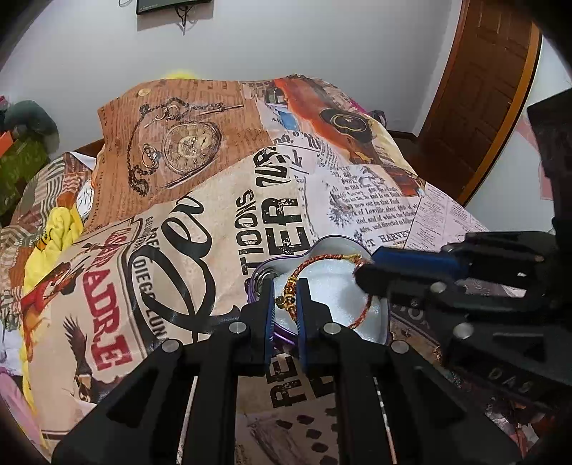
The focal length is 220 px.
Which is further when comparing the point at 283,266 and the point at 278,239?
the point at 278,239

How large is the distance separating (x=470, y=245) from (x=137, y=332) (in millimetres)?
252

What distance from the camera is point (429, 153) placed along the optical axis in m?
1.686

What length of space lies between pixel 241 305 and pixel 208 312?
1.12 inches

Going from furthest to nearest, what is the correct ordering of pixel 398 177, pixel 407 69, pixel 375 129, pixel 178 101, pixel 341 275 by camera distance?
pixel 407 69
pixel 375 129
pixel 178 101
pixel 398 177
pixel 341 275

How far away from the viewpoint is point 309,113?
56.0 centimetres

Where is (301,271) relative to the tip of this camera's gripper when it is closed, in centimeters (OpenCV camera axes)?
(1.1, -0.6, 2.2)

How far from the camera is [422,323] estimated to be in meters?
0.153

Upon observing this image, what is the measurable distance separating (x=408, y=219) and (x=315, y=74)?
1.374 m

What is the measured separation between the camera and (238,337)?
0.073 metres

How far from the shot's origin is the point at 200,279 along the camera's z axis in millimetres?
185

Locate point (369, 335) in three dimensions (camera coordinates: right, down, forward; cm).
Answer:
(5.3, 6.7, 12.3)

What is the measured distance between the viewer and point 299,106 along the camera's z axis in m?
0.569

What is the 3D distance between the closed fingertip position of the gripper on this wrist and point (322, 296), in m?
0.032

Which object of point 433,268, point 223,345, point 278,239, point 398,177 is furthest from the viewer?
point 398,177

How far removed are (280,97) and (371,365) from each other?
0.690 m

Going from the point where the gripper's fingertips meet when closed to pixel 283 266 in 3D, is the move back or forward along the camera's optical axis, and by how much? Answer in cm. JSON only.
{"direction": "forward", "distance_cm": 3.3}

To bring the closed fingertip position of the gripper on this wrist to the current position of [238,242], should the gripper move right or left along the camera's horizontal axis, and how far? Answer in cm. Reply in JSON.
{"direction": "left", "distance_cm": 4.3}

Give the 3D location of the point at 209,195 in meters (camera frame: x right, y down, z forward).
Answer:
(-0.093, -0.043, 0.253)

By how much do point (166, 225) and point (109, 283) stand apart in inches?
3.40

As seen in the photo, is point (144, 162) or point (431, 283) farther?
point (144, 162)

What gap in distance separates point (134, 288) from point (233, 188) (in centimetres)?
15.8

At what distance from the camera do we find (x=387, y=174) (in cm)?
30.0

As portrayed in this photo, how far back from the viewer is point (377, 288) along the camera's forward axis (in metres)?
0.103

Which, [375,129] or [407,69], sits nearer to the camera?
[375,129]

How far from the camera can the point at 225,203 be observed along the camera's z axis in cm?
24.3

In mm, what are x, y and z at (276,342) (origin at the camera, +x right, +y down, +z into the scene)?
(-7, 78, 139)
